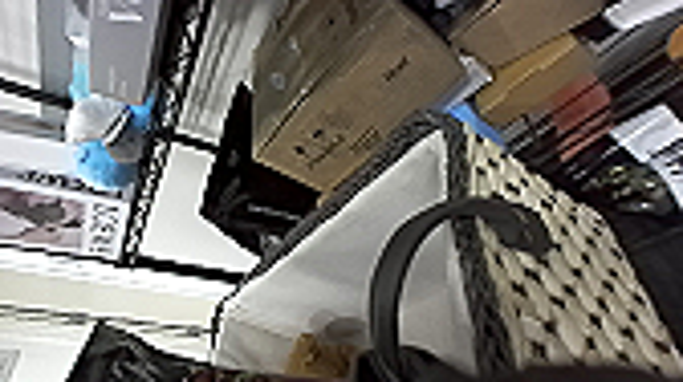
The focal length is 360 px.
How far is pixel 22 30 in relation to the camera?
1.994 ft

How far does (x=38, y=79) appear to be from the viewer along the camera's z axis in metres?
0.685
